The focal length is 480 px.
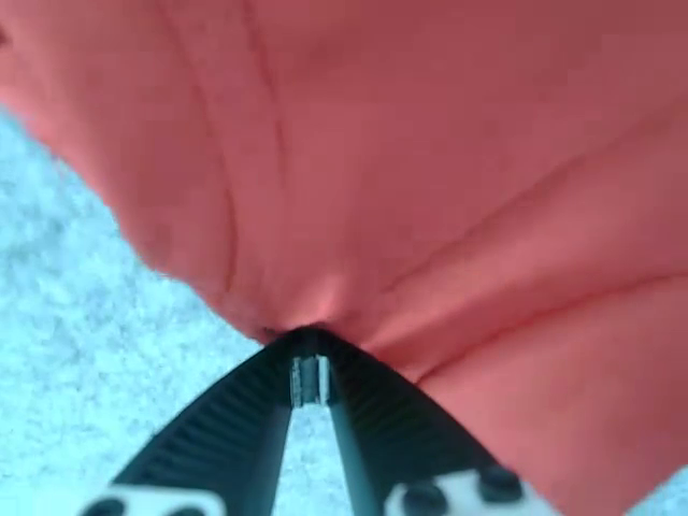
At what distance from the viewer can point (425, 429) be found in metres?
0.093

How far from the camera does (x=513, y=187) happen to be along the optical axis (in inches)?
4.05

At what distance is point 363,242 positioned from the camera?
10.5 cm

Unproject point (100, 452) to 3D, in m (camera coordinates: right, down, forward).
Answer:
(-0.069, 0.055, 0.140)

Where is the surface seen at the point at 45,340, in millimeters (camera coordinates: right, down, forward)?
(-69, 19, 114)

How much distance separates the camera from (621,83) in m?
0.095

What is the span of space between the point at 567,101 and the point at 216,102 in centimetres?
6.7

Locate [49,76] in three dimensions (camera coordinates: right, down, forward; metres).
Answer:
(-0.048, -0.030, 0.080)

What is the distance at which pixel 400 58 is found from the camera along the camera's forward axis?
0.290 ft

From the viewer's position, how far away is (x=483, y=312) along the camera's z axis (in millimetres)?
119

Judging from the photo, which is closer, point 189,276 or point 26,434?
point 189,276

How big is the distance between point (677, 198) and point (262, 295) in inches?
3.72

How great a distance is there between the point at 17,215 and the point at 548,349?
122 mm

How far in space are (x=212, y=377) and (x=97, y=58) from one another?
0.080 m

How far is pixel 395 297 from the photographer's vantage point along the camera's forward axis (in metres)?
0.115

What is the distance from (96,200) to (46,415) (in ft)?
0.227

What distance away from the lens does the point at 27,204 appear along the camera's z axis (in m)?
0.094

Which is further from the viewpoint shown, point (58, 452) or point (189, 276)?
point (58, 452)

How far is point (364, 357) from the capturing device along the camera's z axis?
115 millimetres

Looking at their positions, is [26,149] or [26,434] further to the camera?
[26,434]

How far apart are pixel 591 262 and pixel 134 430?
5.02 inches
